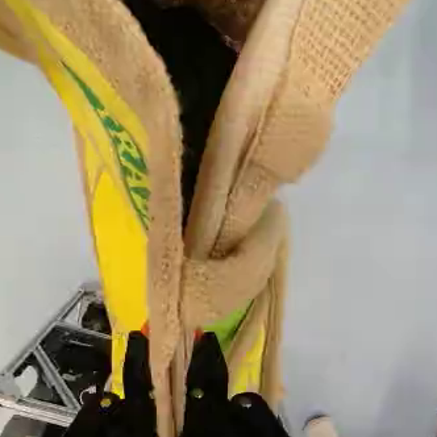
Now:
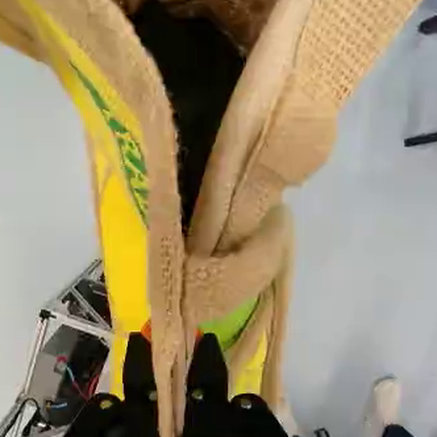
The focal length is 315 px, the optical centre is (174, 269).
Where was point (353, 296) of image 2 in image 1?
[408, 297]
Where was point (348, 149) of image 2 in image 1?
[387, 108]
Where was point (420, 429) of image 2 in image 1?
out of view
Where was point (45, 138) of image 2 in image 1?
[0, 143]
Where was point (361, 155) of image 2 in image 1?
[405, 115]
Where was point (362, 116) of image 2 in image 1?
[402, 62]
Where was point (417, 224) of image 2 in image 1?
out of view
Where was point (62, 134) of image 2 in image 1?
[19, 135]
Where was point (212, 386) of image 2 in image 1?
on the gripper
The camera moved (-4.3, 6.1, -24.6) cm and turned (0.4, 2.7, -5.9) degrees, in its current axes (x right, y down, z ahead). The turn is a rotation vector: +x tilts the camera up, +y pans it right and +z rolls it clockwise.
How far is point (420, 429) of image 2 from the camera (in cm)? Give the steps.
In image 1: out of view, so can't triangulate
Depth: about 144.6 cm
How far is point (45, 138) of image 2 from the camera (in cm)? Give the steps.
In image 1: (0, 143)
Lens distortion: small
Without the rotation = (0, 143) rotated by (-0.4, -2.7, 5.9) degrees = (-5, 124)
Shift in x = -5 - 45 = -50 px
Pixels from centre = -5 - 174 = -179 px
Depth = (focal length * move right - pixels from centre * move ahead) / shift = (315 * (-4.3) - (-179) * (-24.6)) / (-50) = (-1354.5 - 4403.4) / (-50) = -5757.9 / (-50) = 115.2 cm
